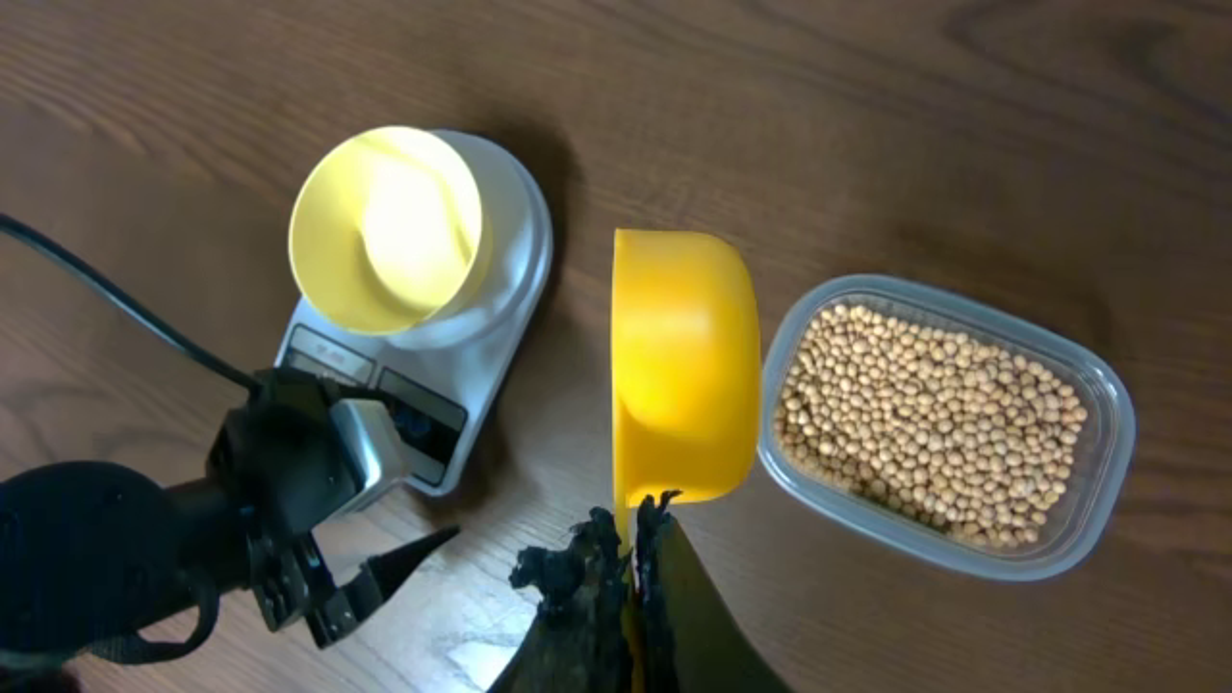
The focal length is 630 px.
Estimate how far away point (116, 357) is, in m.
0.47
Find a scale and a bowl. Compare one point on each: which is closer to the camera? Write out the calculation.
Scale: pixel (437, 364), depth ≈ 39.6 cm
Bowl: pixel (909, 301), depth ≈ 30.8 cm
Compare the depths: 30.8 < 39.6
Closer to the camera: bowl
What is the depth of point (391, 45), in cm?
45.8
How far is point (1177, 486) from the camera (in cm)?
33.0
